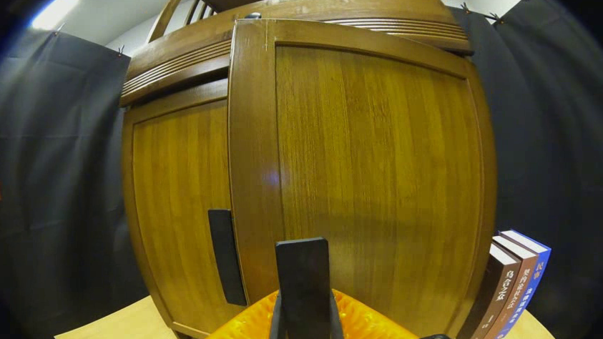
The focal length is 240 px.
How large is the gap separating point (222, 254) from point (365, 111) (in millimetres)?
251

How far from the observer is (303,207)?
0.184 m

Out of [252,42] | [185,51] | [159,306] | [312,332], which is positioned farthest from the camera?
[159,306]

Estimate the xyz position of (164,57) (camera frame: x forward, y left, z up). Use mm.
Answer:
(305, 237, 229)

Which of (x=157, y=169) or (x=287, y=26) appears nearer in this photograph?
(x=287, y=26)

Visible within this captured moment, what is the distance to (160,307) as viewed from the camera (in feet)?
1.127

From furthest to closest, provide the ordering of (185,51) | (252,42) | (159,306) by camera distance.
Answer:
1. (159,306)
2. (185,51)
3. (252,42)

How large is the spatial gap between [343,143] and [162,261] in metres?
0.381

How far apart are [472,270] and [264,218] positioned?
11.09 inches

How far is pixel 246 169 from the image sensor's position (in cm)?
17.6

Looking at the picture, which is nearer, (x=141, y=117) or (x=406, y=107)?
(x=406, y=107)

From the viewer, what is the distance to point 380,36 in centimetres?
17.5

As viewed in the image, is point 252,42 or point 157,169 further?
point 157,169

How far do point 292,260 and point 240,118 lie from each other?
0.125m

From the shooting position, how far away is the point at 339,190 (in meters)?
0.187

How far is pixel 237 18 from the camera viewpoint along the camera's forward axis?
284mm

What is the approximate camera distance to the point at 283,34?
0.171 metres

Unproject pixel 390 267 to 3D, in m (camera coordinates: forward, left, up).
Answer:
(0.195, -0.089, -0.109)

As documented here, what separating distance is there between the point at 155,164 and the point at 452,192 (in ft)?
1.373

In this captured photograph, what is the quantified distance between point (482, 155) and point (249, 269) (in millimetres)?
278

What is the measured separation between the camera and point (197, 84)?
30.5 centimetres

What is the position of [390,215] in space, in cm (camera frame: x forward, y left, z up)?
(19.2, -8.1, -4.6)

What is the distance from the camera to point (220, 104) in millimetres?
297
